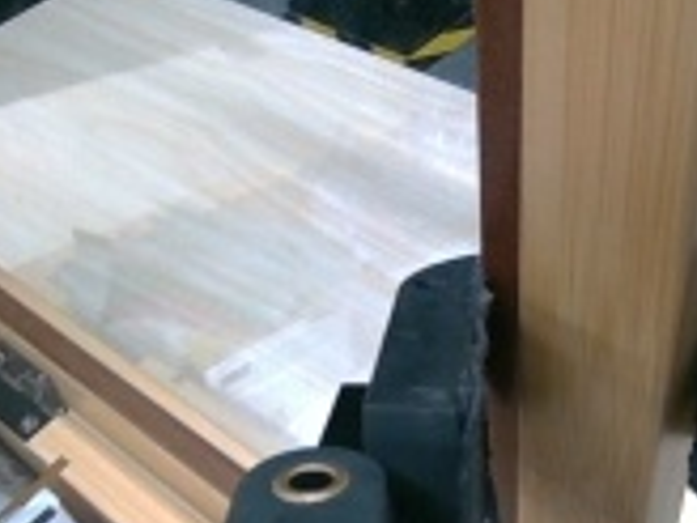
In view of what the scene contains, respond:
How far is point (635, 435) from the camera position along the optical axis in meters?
0.09

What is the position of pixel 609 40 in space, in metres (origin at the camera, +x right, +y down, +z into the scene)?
(0.021, -0.018, 0.072)

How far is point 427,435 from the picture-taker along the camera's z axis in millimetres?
72

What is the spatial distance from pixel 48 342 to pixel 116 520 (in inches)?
2.14

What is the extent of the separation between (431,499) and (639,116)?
0.116 feet

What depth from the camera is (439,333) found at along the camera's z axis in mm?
82

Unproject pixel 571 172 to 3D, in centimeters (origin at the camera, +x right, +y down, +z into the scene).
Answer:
(2.0, -0.8, 8.0)

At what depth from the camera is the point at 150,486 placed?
0.23 metres

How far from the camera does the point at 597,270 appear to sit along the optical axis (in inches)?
3.30

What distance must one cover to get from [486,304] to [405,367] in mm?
16

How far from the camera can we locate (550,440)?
10.0 centimetres

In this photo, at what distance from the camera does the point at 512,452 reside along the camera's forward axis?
0.11 metres

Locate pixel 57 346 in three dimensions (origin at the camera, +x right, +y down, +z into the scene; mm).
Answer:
(-74, 22, 256)

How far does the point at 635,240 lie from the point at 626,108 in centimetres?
1.3

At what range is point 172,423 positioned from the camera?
0.23 m

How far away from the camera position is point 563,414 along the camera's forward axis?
0.313ft
